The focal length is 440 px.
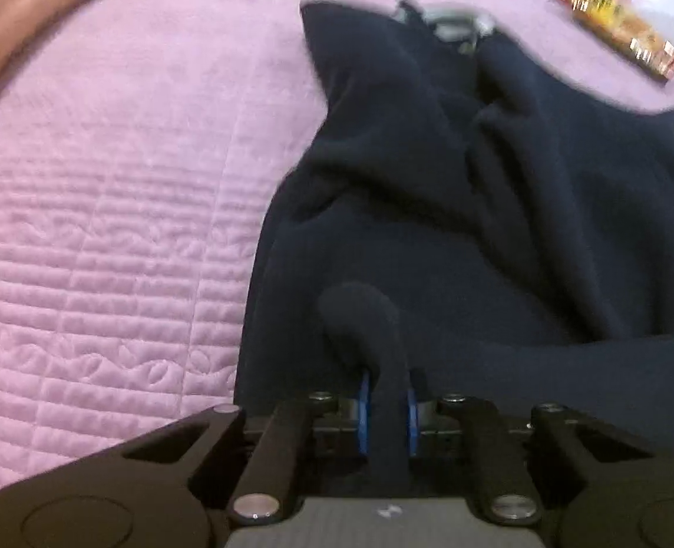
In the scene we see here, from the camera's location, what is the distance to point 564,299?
0.676ft

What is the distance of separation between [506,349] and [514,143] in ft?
0.358

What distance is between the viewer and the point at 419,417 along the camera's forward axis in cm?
10.3

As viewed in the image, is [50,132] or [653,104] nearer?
[50,132]

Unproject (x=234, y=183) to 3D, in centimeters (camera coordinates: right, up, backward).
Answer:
(-5.5, 4.7, -22.5)

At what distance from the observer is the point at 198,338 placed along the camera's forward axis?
174 millimetres

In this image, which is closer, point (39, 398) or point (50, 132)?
point (39, 398)

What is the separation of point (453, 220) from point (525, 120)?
0.070 metres

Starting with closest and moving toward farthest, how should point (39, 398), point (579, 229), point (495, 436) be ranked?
1. point (495, 436)
2. point (39, 398)
3. point (579, 229)

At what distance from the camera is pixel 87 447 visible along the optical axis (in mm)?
138

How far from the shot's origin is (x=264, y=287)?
0.175m

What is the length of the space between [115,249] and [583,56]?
0.601 metres

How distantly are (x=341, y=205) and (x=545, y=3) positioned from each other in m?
0.684

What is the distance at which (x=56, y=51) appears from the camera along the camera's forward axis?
0.261 meters

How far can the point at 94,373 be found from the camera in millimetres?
155

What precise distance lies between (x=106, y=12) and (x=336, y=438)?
39.9cm

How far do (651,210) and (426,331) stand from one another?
0.171 m

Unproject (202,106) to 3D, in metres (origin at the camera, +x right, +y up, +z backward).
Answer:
(-0.086, 0.103, -0.253)

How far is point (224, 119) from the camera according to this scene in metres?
0.250

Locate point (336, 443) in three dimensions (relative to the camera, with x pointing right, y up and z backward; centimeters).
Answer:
(-0.1, -4.0, -9.9)

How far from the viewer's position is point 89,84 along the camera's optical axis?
0.247 metres

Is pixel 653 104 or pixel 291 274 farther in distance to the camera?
pixel 653 104

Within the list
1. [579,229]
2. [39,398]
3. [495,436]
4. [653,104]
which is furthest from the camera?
[653,104]
